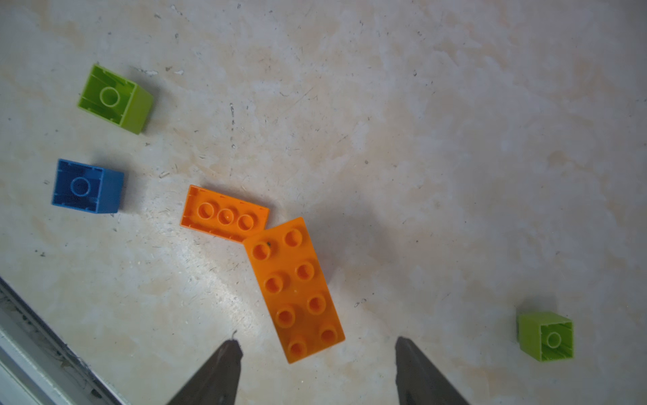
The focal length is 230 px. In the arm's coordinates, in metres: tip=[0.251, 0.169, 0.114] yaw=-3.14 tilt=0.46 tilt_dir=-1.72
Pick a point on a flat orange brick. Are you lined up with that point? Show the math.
Flat orange brick: pixel (224, 213)
Where the gripper would land: (316, 317)
Offset right in the image ≈ -0.071 m
Offset up in the image ≈ 0.050 m
Image right, in the arm's axes = (cos(yaw), sin(yaw)) = (cos(-3.14), sin(-3.14)) = (-1.000, -0.002)
Image up, in the arm's axes = (-sin(yaw), cos(yaw)) = (0.002, -1.000)
Move = offset right × image right + offset up × image up = -0.071 × (-1.000, -0.002) + 0.050 × (0.002, -1.000) = (0.071, -0.050) m
Target = tip + move = (0.251, 0.169) + (0.071, -0.050) = (0.322, 0.119) m
Distance to move = √(0.071² + (-0.050)²) = 0.087 m
Lined up (within 0.02 m)? 0.087 ≥ 0.02, so no
